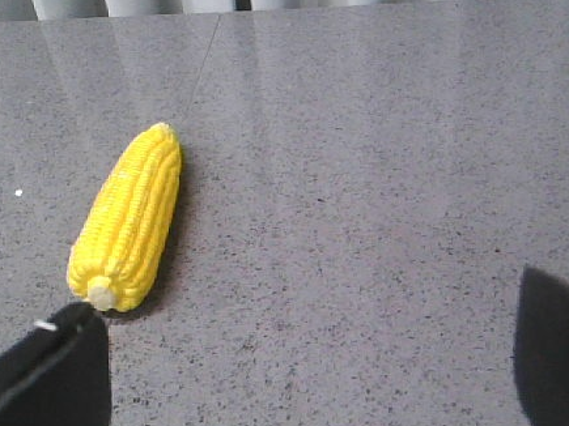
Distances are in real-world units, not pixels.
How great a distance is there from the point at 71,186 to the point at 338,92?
0.245 metres

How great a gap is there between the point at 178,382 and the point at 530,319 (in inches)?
10.76

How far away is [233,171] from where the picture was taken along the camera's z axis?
50.0cm

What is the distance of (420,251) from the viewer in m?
0.414

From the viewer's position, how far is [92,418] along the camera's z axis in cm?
11.0

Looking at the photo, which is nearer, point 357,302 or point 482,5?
point 357,302

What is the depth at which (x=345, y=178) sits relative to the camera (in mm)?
481

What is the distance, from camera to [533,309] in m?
0.109

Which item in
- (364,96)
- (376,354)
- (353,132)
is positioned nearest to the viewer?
(376,354)

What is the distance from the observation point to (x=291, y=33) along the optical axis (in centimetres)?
69.1

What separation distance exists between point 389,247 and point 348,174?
0.280ft

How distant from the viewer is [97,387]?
0.369 feet

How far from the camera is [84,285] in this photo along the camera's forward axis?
0.372 meters

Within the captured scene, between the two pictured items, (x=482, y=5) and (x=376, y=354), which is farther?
(x=482, y=5)

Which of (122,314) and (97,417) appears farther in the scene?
(122,314)

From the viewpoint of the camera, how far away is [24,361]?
0.094 metres

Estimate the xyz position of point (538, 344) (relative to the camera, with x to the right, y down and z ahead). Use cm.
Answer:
(4.2, 2.2, 10.8)

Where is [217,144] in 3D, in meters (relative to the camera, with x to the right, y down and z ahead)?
(-0.055, -0.057, 0.532)

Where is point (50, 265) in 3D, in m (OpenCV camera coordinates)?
(-0.153, 0.034, 0.431)

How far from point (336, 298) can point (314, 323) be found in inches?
0.91

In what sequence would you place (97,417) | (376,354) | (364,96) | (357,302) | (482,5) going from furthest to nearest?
(482,5) → (364,96) → (357,302) → (376,354) → (97,417)

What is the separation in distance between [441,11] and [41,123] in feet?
1.428
